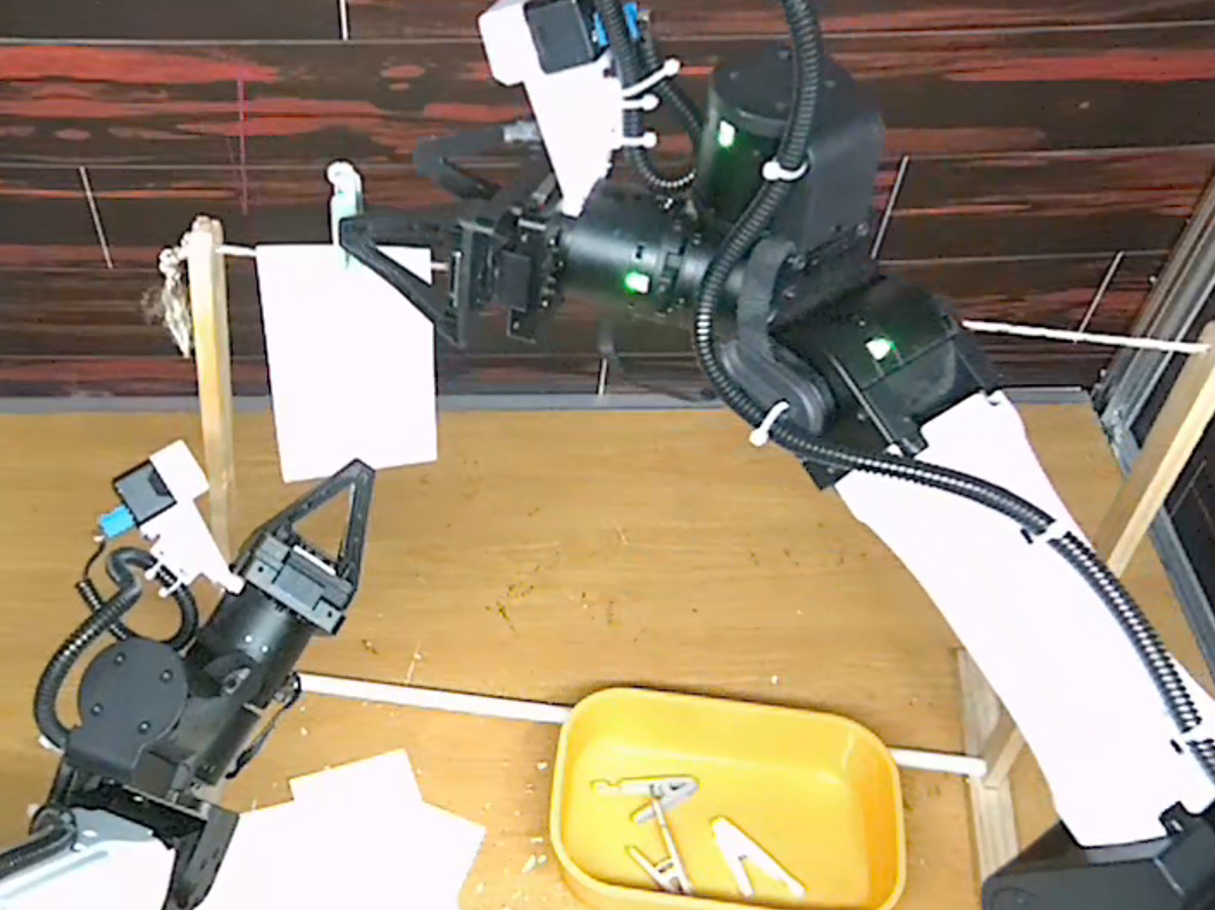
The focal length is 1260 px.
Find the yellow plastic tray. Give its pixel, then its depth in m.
(697, 804), 0.961 m
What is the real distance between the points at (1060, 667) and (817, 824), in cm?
48.7
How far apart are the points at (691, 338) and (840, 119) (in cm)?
10.4
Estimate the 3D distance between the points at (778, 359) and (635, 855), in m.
0.505
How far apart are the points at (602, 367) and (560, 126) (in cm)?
68.8
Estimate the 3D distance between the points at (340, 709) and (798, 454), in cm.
57.3
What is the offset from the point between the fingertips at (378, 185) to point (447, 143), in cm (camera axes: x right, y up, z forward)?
3.4, 2.7, 2.1
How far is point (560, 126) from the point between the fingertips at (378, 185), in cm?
11.1
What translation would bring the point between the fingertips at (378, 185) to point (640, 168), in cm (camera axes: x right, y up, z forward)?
12.0, -0.8, -5.7
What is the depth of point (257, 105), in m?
0.989
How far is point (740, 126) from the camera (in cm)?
48.9
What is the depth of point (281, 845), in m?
0.945
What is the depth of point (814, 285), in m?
0.531
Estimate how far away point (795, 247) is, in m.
0.509
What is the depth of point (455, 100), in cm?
97.9
